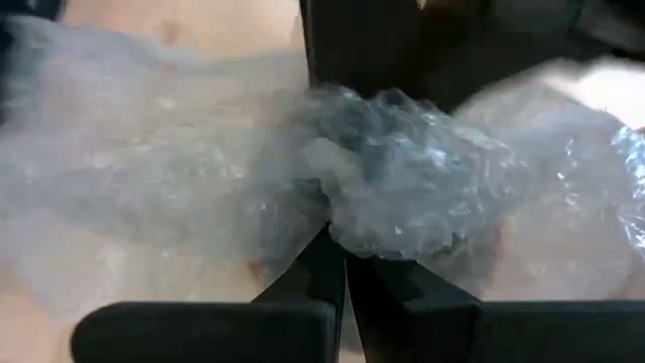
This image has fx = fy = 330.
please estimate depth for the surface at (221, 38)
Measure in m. approx. 0.159 meters
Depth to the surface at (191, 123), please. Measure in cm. approx. 14.4 centimeters
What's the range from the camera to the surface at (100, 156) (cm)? approx. 13.4 centimeters
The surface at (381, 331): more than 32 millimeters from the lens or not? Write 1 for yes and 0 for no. 1
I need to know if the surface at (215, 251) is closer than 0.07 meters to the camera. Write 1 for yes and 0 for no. 0
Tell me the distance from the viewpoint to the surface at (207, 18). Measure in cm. approx. 15.8 centimeters
